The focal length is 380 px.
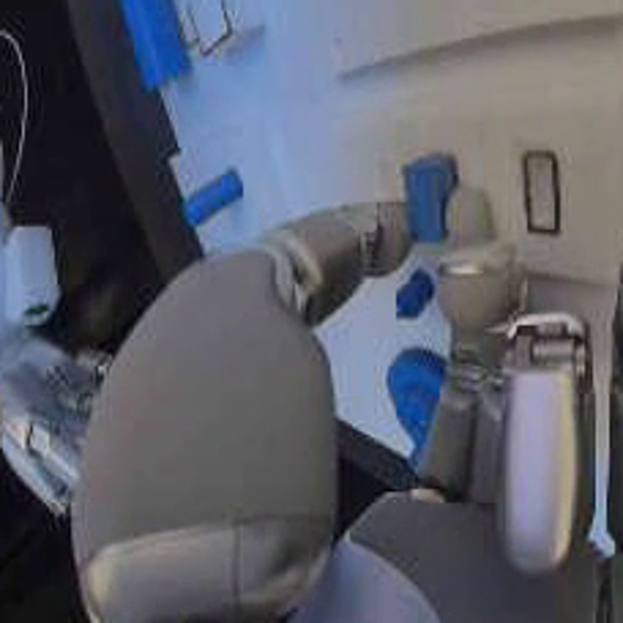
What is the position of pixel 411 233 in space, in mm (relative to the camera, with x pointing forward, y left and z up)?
(130, -36, 23)

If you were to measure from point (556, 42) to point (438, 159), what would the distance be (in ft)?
0.171

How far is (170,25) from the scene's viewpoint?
0.217 metres

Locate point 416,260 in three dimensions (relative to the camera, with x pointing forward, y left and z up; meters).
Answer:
(0.162, -0.047, 0.018)

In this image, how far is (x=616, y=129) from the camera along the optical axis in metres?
0.073

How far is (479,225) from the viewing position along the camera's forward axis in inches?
4.51

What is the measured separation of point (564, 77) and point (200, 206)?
19.5 centimetres

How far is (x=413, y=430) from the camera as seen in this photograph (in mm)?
200

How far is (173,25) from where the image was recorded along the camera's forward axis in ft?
0.713

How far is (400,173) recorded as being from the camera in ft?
0.465

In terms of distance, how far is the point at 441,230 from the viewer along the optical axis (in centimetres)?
12.2

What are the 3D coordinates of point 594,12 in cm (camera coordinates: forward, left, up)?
(6.1, -6.7, 6.1)

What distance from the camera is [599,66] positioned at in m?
0.069

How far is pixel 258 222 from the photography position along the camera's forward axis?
246mm
